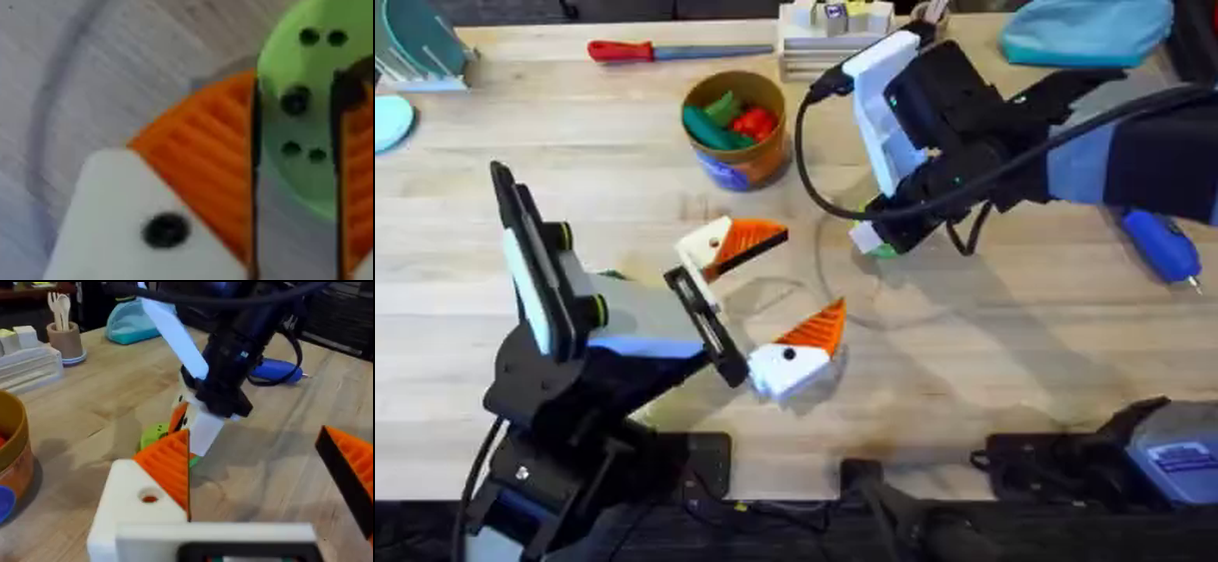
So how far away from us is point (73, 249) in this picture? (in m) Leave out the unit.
0.146

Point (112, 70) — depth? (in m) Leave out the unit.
0.229

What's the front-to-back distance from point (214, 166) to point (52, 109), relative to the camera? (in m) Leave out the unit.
0.072

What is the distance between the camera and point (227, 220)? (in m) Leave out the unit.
0.153

